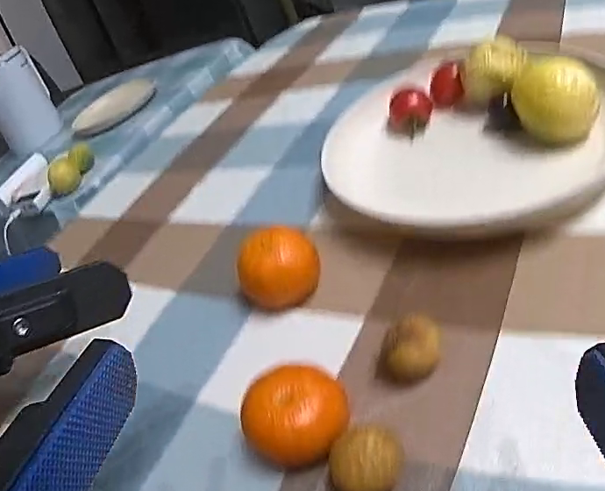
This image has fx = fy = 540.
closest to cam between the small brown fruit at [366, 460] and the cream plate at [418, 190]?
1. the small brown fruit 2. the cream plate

1.

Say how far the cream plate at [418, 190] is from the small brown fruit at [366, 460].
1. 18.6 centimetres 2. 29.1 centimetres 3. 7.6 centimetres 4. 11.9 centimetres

1.

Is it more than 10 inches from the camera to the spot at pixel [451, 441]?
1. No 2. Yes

1.

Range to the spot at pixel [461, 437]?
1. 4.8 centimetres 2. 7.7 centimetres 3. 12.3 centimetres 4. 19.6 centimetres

4.

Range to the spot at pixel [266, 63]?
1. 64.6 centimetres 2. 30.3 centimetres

1.

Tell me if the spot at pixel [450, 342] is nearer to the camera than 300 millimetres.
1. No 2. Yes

2.

